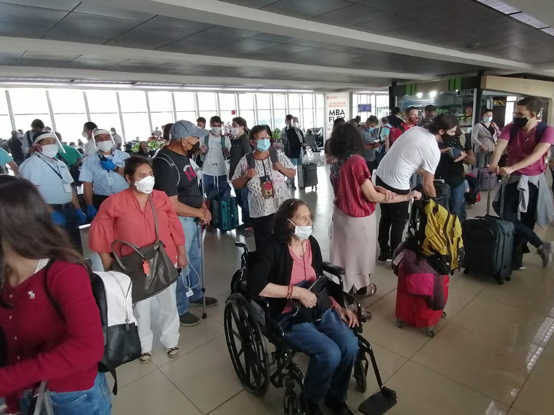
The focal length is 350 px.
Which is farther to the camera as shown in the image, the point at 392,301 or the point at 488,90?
the point at 488,90

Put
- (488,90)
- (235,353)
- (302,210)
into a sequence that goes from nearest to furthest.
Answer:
(302,210)
(235,353)
(488,90)

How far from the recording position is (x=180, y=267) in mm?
2477

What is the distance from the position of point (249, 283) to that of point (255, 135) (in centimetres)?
188

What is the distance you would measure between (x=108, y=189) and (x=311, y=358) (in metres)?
2.98

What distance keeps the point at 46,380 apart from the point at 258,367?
1179 millimetres

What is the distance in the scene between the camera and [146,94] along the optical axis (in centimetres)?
1458

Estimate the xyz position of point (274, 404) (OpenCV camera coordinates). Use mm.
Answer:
(-6, 1151, 2072)

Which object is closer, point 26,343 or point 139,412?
point 26,343

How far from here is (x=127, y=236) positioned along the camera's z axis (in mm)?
2173

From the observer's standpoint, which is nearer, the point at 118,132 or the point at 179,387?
the point at 179,387

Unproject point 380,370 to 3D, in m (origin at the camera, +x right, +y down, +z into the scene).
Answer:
(0.68, 1.06, 2.28)

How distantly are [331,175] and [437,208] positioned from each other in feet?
7.12

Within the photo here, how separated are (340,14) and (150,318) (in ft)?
14.2

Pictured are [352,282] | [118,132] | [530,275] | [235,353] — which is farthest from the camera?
[118,132]

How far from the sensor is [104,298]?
1205mm

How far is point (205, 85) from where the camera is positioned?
12.0 m

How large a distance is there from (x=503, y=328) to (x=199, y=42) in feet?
19.7

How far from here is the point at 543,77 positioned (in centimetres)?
1380

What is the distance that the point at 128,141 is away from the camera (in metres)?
13.6

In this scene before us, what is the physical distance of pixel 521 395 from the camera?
1968 millimetres

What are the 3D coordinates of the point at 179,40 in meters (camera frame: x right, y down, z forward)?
(-1.60, -2.78, 5.82)

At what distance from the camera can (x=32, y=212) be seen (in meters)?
1.04
